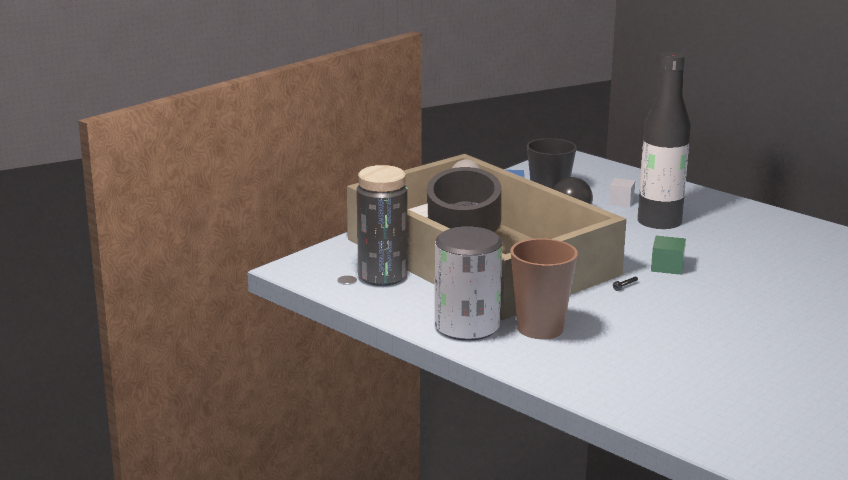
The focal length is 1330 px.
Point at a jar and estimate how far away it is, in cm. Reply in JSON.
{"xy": [382, 225], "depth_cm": 156.7}
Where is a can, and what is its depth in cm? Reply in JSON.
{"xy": [467, 283], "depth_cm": 144.4}
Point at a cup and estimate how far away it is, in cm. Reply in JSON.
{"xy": [550, 160], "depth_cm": 182.0}
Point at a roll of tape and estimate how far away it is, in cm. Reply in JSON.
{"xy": [465, 191], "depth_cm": 169.0}
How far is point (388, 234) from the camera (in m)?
1.573
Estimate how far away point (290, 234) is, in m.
2.125
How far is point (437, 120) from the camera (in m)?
5.214
